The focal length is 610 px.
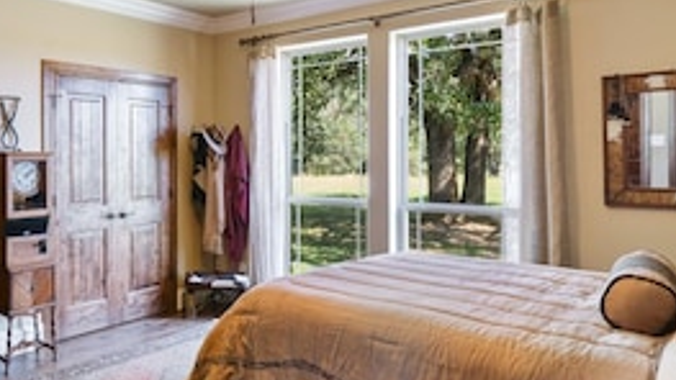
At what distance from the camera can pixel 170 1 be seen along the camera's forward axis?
15.9 ft

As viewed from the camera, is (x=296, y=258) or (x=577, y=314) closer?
(x=577, y=314)

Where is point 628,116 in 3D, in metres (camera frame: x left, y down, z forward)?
(-1.57, -0.45, 4.07)

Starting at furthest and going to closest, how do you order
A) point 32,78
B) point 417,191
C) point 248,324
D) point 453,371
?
point 417,191 → point 32,78 → point 248,324 → point 453,371

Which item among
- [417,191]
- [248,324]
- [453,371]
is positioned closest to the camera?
[453,371]

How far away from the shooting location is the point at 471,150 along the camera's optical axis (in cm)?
471

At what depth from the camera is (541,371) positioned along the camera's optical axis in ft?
6.52

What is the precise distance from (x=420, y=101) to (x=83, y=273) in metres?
2.90

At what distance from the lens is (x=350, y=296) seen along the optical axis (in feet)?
8.22

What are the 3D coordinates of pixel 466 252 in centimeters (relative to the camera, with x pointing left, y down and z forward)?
(-81, 43, 474)

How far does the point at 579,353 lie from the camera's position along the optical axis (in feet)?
6.64

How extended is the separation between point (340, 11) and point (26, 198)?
2828mm

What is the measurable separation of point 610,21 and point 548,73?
0.43m

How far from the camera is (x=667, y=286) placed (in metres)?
2.27

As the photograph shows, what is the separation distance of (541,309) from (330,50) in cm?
327

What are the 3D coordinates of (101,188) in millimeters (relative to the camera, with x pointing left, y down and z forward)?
(1907, -5, 4572)

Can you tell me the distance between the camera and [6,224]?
3.61 meters

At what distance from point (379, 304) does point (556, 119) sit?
224 centimetres

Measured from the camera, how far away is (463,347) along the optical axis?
2121 millimetres

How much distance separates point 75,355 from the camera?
13.0 feet

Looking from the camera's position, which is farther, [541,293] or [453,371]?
[541,293]

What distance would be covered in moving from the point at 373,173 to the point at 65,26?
262 centimetres

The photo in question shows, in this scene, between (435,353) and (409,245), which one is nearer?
(435,353)
